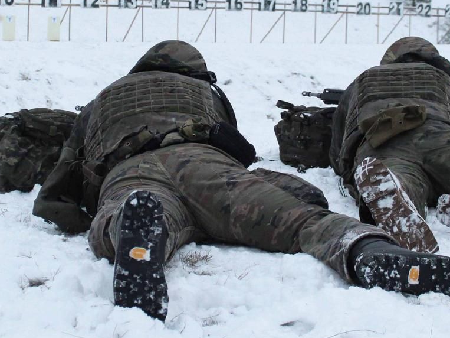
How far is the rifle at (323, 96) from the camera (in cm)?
613.7
